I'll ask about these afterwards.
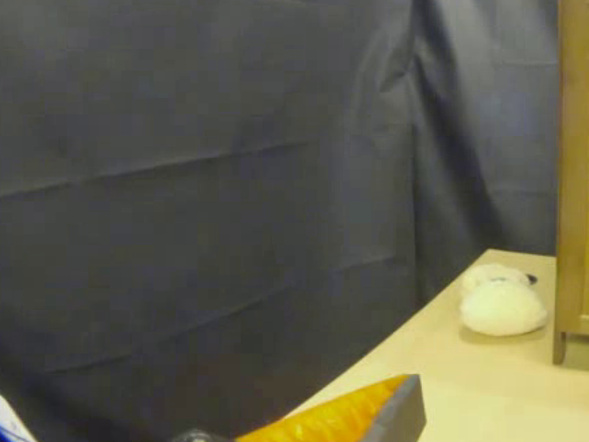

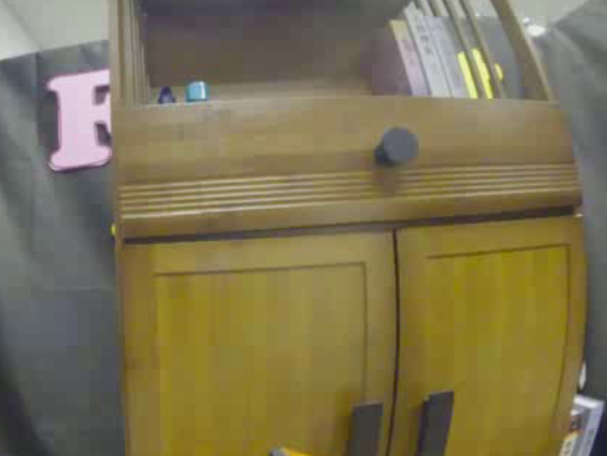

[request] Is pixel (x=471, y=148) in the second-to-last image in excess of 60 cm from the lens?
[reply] yes
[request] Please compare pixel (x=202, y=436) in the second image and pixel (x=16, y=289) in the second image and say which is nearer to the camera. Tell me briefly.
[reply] Pixel (x=202, y=436) in the second image sits closer.
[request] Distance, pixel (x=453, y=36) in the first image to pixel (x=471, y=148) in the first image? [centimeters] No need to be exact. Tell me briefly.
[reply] ~35 cm
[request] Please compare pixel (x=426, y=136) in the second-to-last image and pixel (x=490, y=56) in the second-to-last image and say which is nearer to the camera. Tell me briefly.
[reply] I'd say pixel (x=490, y=56) in the second-to-last image.
